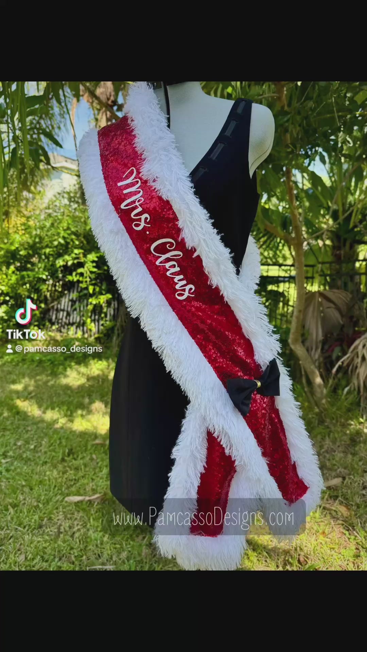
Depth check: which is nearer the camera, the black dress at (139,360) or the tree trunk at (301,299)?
The black dress, by the look of it.
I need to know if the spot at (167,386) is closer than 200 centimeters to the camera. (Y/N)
Y
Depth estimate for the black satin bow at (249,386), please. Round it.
Roughly 94 centimeters from the viewpoint.
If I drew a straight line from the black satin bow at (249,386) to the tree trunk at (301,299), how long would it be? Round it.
Looks like 116 centimeters.
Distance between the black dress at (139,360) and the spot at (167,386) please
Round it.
Best guess: 8 centimeters.
